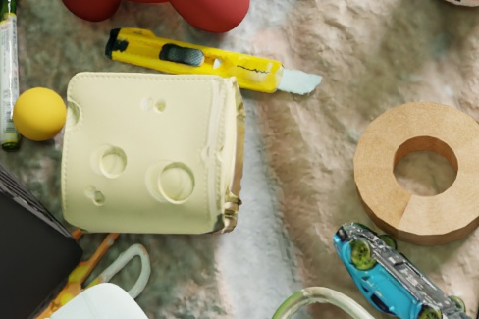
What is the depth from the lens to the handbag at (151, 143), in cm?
62.3
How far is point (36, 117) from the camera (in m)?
0.66
